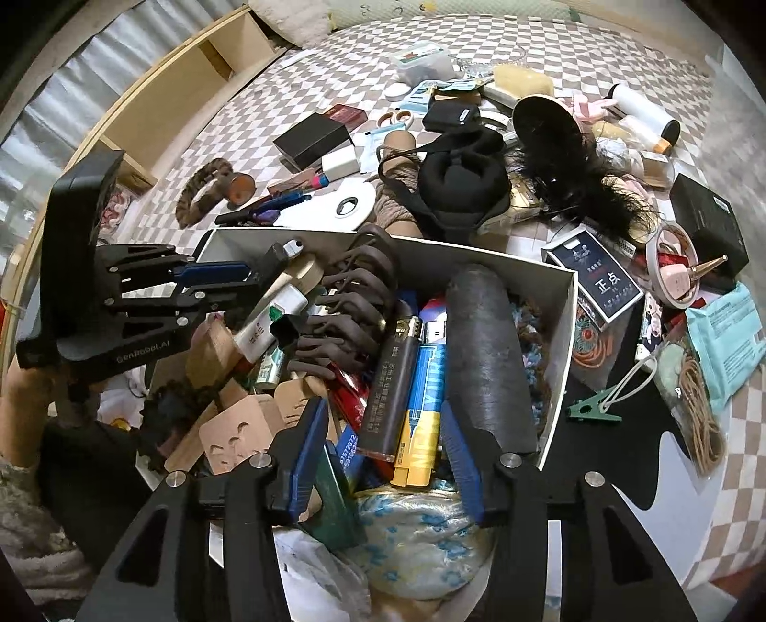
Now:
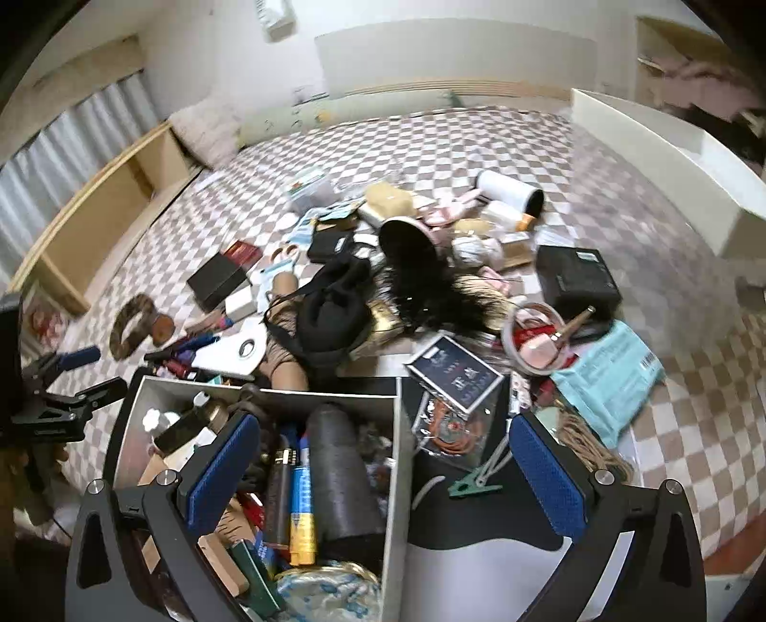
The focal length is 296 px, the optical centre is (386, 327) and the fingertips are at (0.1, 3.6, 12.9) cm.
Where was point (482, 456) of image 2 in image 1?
[608, 377]
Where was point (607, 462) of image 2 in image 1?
[710, 428]
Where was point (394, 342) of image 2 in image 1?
[527, 224]
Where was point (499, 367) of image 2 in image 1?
[637, 283]
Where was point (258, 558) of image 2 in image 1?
[339, 466]
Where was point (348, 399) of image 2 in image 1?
[508, 263]
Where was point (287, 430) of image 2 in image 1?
[407, 297]
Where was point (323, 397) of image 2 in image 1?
[476, 253]
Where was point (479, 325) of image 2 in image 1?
[623, 231]
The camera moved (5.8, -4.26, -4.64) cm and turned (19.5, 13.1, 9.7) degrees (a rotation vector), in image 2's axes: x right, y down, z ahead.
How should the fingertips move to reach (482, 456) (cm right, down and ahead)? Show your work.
Match in image 1: (608, 377)
Lens distortion: too large to triangulate
Depth ≈ 26.0 cm
Right of the camera ≈ 9.4 cm
Down from the camera ≈ 12.6 cm
From the fingertips = (right, down, depth) - fingertips = (9.4, 12.6, 26.0) - (0.1, 3.6, 12.9) = (9.3, 9.0, 13.1) cm
Between the fingers? no
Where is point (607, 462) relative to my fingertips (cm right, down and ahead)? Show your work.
Match in image 1: (710, 428)
Lens distortion: too large to triangulate
Depth ≈ 21.0 cm
Right of the camera ≈ 22.1 cm
Down from the camera ≈ 13.6 cm
From the fingertips = (right, down, depth) - fingertips = (22.1, 13.6, 21.0) - (0.1, 3.6, 12.9) = (22.0, 10.0, 8.1) cm
Between the fingers? no
